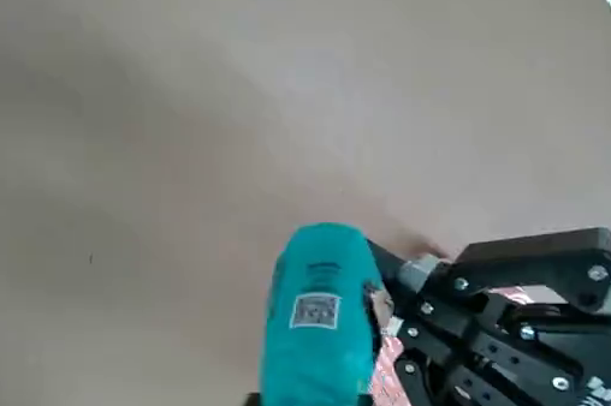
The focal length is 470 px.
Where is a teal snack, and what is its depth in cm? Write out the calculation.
Pixel: (315, 344)
Edges: (259, 369), (369, 384)
Span in pixels = sqrt((369 - 259)**2 + (384 - 369)**2) = 111 px
Actual span ~ 3.3 cm
Distance = focal length * actual span / span in pixels = 470 * 3.3 / 111 = 14.0 cm
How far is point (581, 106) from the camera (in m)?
0.702
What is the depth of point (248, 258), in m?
0.576
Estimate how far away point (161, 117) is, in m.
0.457
